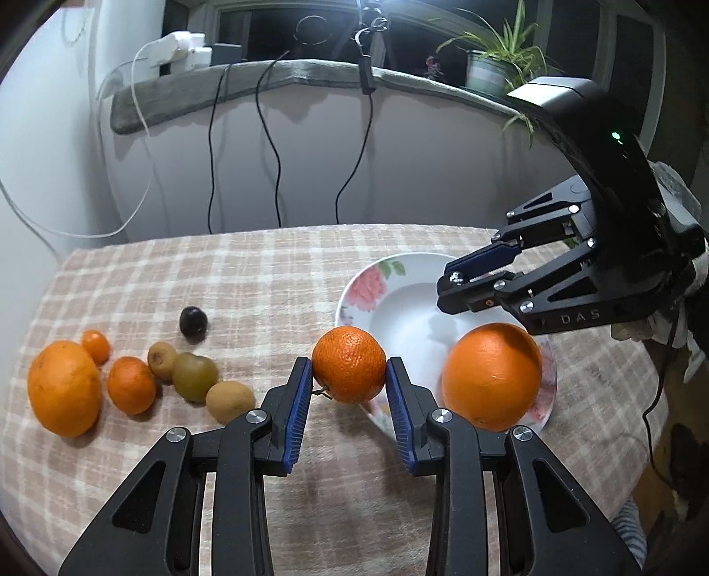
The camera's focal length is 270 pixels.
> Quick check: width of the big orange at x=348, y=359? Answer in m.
0.037 metres
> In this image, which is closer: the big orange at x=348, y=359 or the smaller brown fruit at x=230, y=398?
the big orange
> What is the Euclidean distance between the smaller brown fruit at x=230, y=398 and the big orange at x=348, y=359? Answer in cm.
8.0 centimetres
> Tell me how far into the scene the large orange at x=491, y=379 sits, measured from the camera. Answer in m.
0.125 metres
